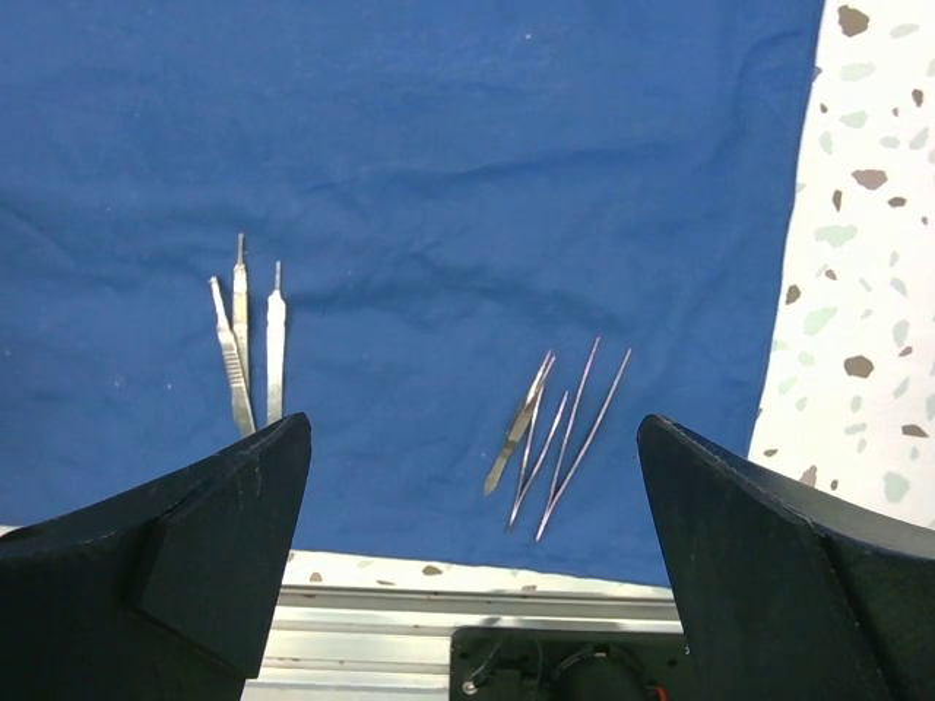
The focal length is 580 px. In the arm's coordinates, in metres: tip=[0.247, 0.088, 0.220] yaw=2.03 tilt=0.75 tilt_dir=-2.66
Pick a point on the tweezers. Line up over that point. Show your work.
Tweezers: at (564, 440)
Where the gripper would land: (483, 346)
Error right in the picture: about 0.051 m
Error up in the picture: about -0.059 m
Picture right, in the arm's axes = (cos(yaw), sin(yaw)) = (cos(2.03), sin(2.03)) = (-0.443, 0.896)
Picture up, in the arm's axes = (-sin(yaw), cos(yaw)) = (-0.896, -0.443)
Move = error right * picture right + error up * picture up = 0.051 * (-0.443, 0.896) + (-0.059) * (-0.896, -0.443) = (0.030, 0.072) m
Goal = tip + move = (0.247, 0.088) + (0.030, 0.072) = (0.277, 0.160) m
Distance to move = sqrt(0.030^2 + 0.072^2) = 0.078 m
Lined up to begin with (within 0.02 m)? 0.078 >= 0.02, so no
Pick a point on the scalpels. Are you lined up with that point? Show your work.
Scalpels: at (241, 308)
Where the gripper would land: (483, 346)
Error right in the picture: about -0.146 m
Error up in the picture: about 0.023 m
Picture right, in the arm's axes = (cos(yaw), sin(yaw)) = (cos(2.03), sin(2.03)) = (-0.443, 0.896)
Picture up, in the arm's axes = (-sin(yaw), cos(yaw)) = (-0.896, -0.443)
Move = error right * picture right + error up * picture up = -0.146 * (-0.443, 0.896) + 0.023 * (-0.896, -0.443) = (0.044, -0.141) m
Goal = tip + move = (0.247, 0.088) + (0.044, -0.141) = (0.291, -0.053) m
Distance to move = sqrt(0.044^2 + (-0.141)^2) = 0.148 m
Lined up (within 0.02 m)? 0.148 >= 0.02, so no
